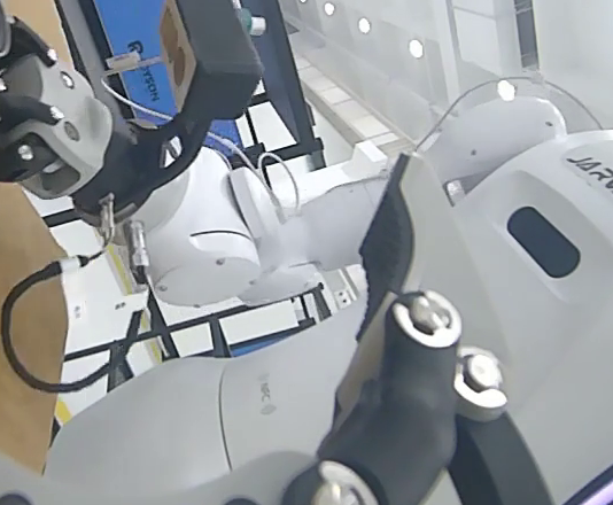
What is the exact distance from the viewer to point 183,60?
0.228 m

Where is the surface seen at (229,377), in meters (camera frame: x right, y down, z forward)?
(-0.067, 0.107, 0.506)

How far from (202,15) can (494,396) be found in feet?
0.639

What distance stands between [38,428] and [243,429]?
17.5cm

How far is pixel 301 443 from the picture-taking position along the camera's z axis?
0.438 metres

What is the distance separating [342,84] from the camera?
279.83 inches

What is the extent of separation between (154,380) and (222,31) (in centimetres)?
38.2

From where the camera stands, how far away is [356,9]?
6.760 m

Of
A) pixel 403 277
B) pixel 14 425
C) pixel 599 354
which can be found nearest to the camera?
pixel 403 277

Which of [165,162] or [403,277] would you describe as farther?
[165,162]

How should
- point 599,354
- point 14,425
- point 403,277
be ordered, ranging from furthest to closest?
1. point 599,354
2. point 14,425
3. point 403,277

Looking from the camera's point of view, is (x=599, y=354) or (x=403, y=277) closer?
(x=403, y=277)

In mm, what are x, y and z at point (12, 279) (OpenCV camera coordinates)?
(-189, 24, 339)

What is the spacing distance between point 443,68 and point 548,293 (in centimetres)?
648.7

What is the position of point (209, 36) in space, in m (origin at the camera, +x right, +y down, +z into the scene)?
(-0.038, -0.091, 0.224)

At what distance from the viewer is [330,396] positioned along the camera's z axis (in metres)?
0.455

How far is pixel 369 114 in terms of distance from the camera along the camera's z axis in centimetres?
702.8

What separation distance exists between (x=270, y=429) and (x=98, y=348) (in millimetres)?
1422

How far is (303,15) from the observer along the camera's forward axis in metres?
6.978

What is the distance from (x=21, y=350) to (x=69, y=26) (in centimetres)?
72.3

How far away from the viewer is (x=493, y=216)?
46.6 centimetres

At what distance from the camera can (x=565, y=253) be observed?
1.331ft
